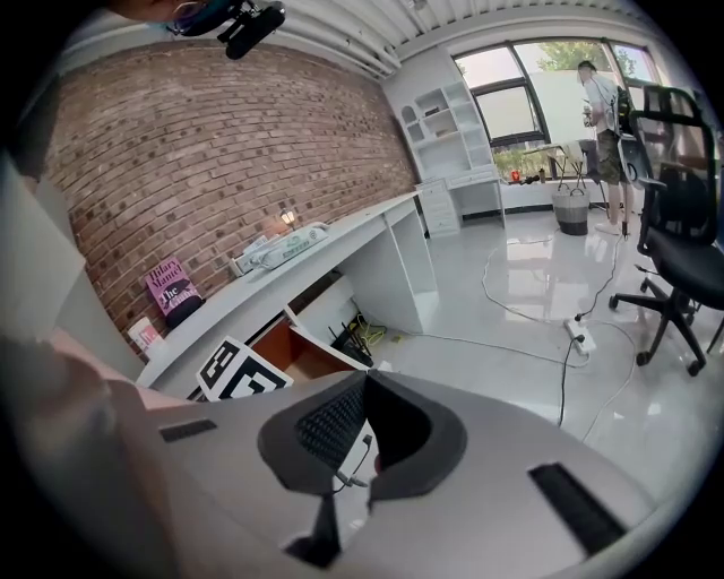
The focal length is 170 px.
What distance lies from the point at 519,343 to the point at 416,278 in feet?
2.368

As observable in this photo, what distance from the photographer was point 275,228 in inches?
33.37

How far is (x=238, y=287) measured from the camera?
0.387m

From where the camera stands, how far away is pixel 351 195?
4.223 ft

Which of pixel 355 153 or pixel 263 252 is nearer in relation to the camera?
pixel 263 252

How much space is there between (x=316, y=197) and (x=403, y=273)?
0.781 metres

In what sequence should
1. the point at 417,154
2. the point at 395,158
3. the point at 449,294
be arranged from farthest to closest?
the point at 417,154
the point at 395,158
the point at 449,294

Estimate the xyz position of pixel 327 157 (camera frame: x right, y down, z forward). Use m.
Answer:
(-0.282, -0.987, 1.092)

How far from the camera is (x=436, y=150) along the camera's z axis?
1.925 metres

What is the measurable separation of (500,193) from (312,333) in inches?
92.65

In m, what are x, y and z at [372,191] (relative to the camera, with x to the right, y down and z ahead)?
(0.074, -0.924, 1.504)

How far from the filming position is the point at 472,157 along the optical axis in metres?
1.680

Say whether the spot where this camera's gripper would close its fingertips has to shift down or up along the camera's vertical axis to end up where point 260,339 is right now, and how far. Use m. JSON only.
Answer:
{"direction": "down", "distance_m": 0.061}

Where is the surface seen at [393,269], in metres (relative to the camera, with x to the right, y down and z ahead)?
(0.132, -0.089, 0.793)

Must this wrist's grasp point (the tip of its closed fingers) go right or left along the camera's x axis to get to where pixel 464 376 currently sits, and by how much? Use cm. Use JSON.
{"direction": "right", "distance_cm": 45.4}

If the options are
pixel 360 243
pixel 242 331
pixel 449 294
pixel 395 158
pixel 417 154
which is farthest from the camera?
pixel 417 154

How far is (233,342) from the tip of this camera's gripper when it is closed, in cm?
14.8

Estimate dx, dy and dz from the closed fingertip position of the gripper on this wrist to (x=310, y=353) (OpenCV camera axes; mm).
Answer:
(-139, 122, 327)

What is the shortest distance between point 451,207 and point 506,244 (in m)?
0.833

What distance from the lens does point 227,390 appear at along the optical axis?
118mm

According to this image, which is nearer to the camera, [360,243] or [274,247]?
[274,247]

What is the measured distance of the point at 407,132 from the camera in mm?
1845

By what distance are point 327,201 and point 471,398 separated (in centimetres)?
127.7

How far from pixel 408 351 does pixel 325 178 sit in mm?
1271

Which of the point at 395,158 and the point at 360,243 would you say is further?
the point at 395,158

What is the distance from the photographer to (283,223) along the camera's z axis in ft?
2.890

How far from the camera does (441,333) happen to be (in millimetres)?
915
